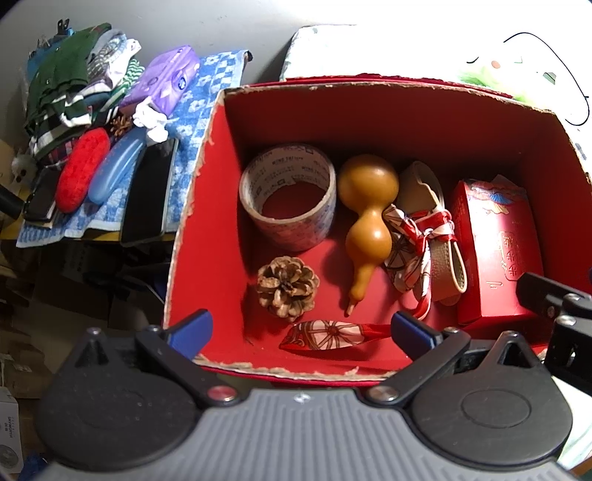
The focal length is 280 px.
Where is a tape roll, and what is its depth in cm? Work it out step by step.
Position in the image: (282, 166)
Edges: (264, 152), (324, 238)
Size in the image = sqrt((324 - 264)^2 + (238 - 152)^2) = 105 px
Actual size ≈ 9.7 cm
Distance = focal length * actual size / size in the image = 280 * 9.7 / 105 = 25.9 cm
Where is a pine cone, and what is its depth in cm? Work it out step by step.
Position in the image: (286, 284)
Edges: (261, 305), (312, 270)
Size in the image = sqrt((312 - 261)^2 + (305 - 270)^2) = 62 px
Actual size ≈ 5.0 cm
Distance = focal length * actual size / size in the image = 280 * 5.0 / 62 = 22.6 cm
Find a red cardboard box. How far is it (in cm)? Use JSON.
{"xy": [465, 132], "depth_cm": 19.8}
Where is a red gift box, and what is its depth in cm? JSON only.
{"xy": [492, 214], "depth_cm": 21.0}
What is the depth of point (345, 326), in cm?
21.7
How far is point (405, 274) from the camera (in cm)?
22.3
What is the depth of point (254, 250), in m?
0.260
